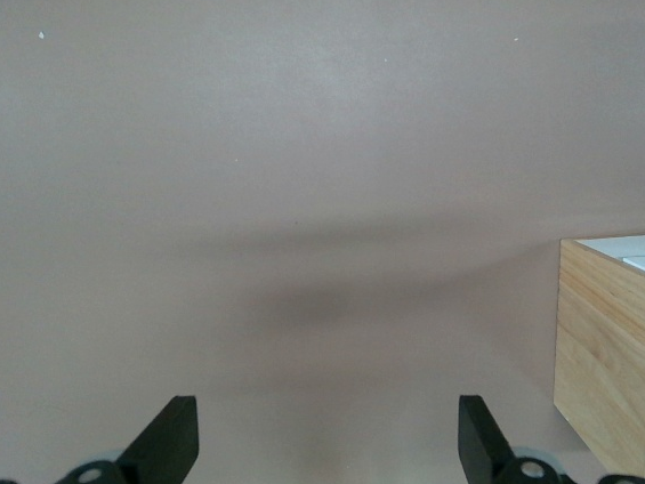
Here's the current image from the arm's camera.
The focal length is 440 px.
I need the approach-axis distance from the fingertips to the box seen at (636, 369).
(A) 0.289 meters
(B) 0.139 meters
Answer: A
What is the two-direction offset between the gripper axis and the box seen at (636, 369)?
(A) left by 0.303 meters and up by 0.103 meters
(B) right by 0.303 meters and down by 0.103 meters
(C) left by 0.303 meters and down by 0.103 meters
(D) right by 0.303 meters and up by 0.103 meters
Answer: B
